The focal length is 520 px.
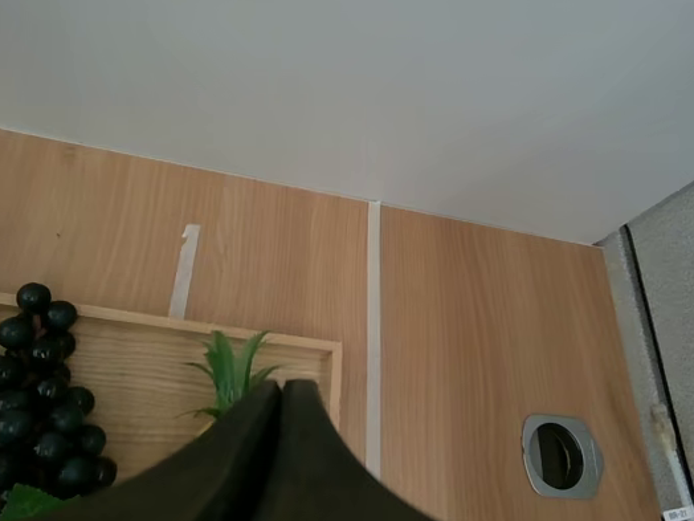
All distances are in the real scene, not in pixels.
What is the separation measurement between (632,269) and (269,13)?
435 millimetres

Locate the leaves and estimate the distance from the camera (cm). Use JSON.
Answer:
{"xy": [231, 366], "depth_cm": 33.9}

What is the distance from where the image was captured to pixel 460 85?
14.49 inches

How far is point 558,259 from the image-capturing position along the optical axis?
0.55 metres

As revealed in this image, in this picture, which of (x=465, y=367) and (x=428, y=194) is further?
(x=428, y=194)

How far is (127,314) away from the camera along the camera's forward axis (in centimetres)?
36.8

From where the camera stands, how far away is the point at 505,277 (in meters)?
0.51

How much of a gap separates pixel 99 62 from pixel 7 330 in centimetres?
19.2

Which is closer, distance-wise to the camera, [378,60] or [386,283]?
[378,60]

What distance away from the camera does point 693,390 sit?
1.475ft

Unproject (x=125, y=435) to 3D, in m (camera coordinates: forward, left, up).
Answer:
(0.348, 0.152, -0.120)

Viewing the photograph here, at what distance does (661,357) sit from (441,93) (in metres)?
0.33

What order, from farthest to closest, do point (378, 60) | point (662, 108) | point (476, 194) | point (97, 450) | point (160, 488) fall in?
1. point (476, 194)
2. point (662, 108)
3. point (378, 60)
4. point (97, 450)
5. point (160, 488)

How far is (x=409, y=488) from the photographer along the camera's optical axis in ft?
1.31

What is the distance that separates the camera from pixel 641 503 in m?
0.45

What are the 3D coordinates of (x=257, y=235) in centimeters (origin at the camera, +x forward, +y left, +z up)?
(45.3, 7.9, 2.2)

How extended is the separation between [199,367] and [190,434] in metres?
0.05

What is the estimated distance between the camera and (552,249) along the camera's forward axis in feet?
1.80
